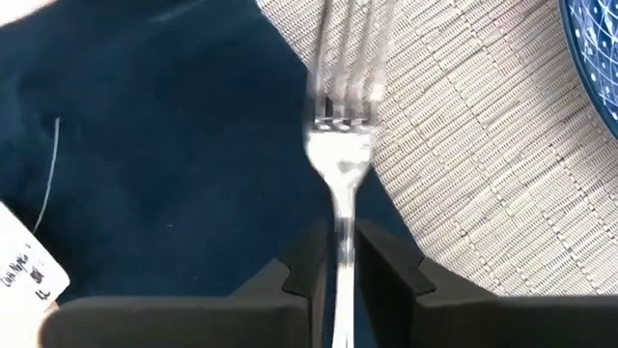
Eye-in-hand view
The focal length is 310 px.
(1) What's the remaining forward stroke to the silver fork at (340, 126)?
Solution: Approx. 2.8 centimeters
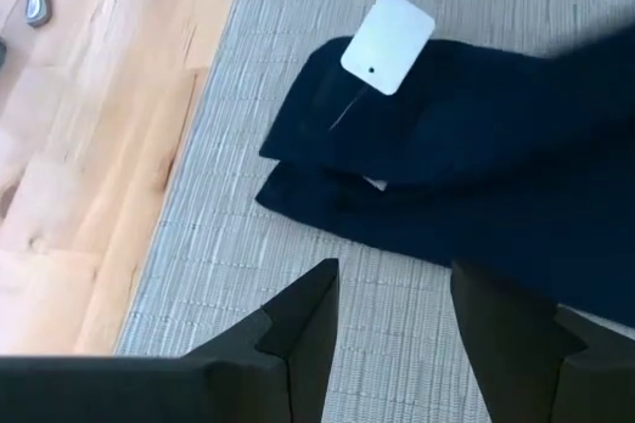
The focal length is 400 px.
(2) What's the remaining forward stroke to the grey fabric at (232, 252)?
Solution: Approx. 11.1 centimeters
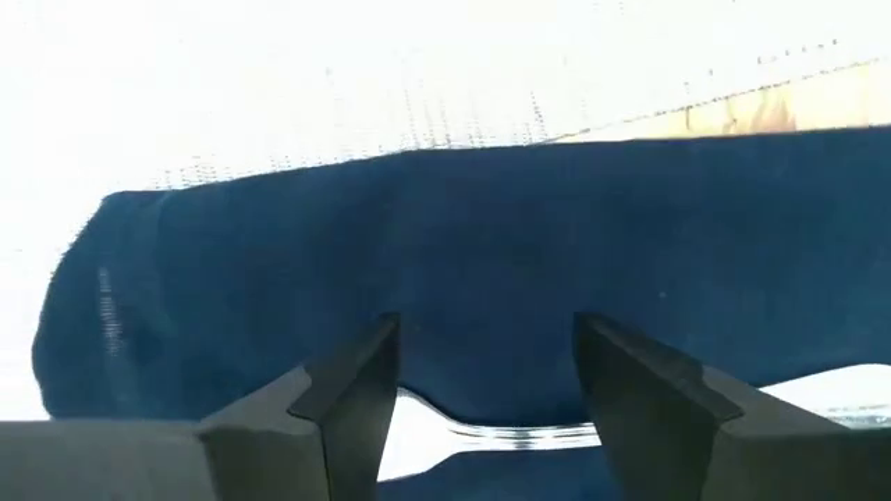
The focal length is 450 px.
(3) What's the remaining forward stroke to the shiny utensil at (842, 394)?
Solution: Approx. 0.6 centimeters
